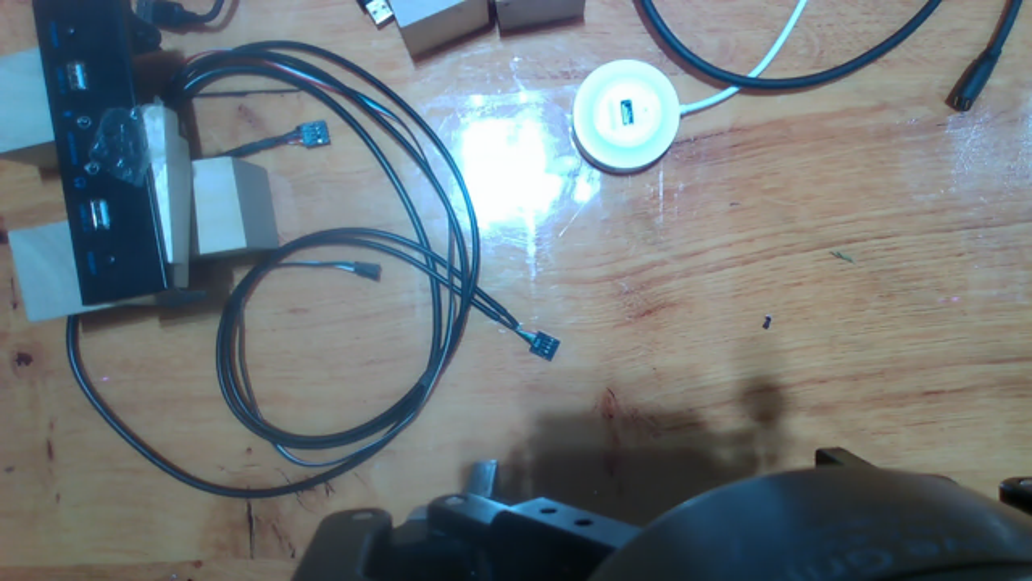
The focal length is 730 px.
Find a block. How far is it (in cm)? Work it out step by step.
Location: (234, 215)
Edges: (236, 158), (236, 254)
Apparent size = 254 - 158 = 96 px
Physical size ≈ 5.0 cm
Distance from the camera = focal length × physical size / apparent size = 730 × 5.0 / 96 = 38.0 cm
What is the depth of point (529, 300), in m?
0.426
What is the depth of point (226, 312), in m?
0.422
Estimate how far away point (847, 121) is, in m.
0.423
